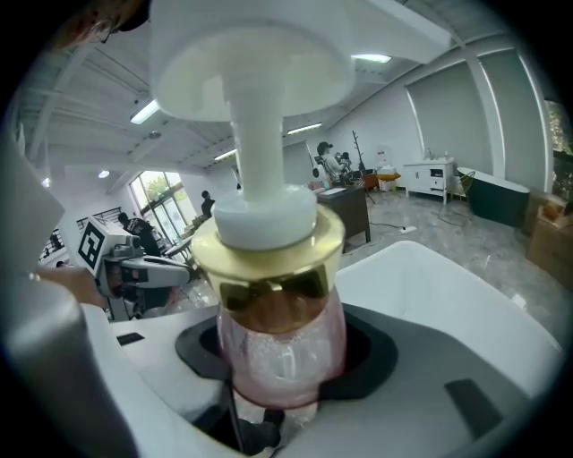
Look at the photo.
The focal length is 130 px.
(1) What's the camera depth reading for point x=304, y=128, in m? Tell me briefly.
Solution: Close to 3.81 metres.
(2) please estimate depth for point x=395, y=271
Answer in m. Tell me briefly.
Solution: Roughly 0.64 metres from the viewpoint.
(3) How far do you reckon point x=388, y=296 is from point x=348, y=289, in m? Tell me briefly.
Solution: That's roughly 0.30 metres.
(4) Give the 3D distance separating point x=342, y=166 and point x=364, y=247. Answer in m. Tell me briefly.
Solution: My estimate is 1.66 metres.
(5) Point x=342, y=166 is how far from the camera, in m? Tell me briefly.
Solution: I'd estimate 2.41 metres.
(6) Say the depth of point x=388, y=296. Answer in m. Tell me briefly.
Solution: Its depth is about 0.65 metres.
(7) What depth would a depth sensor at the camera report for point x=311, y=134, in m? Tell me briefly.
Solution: 5.04 metres.
